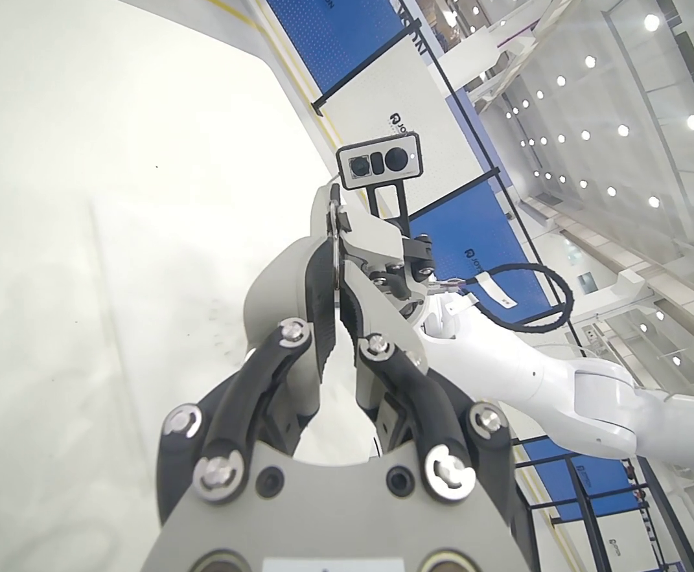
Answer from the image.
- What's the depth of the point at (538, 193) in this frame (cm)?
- Roughly 634.3 cm.
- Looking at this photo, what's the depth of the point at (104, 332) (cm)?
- The point at (104, 332) sits about 19.2 cm away.
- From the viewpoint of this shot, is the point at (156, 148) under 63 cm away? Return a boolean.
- true
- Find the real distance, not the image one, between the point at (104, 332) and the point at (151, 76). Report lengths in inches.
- Looks like 10.9 in.
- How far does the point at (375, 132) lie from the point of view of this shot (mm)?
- 2806 mm, roughly.
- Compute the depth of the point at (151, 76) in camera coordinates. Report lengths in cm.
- Depth: 30.1 cm.
